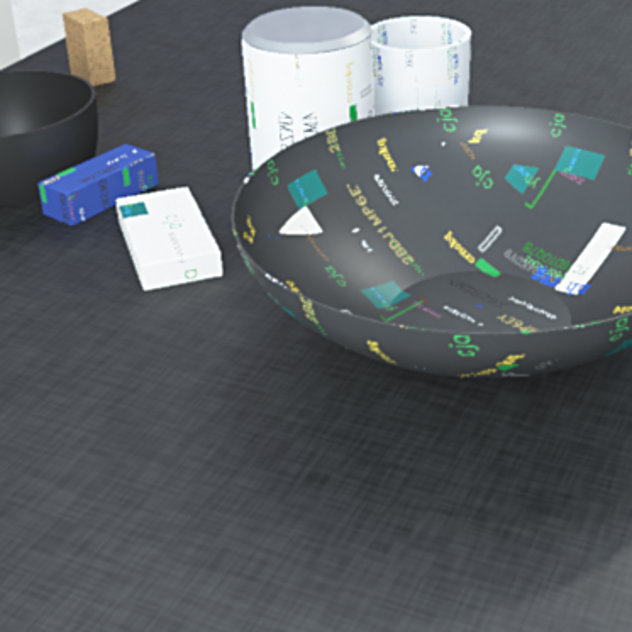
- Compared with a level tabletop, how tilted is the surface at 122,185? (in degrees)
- 90°
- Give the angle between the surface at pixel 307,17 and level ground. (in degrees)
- 0°
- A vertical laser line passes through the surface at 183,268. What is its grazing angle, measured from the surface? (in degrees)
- 0°
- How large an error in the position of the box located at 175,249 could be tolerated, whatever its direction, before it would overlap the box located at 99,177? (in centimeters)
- 2 centimeters
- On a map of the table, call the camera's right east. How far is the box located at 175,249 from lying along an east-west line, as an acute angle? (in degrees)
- 73°
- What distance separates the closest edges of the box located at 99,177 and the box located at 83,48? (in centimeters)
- 17 centimeters
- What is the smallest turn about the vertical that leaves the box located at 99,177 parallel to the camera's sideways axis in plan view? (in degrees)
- 50°
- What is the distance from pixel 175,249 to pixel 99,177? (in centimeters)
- 10 centimeters
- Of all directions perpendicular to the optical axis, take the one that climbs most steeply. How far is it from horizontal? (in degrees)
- 58°
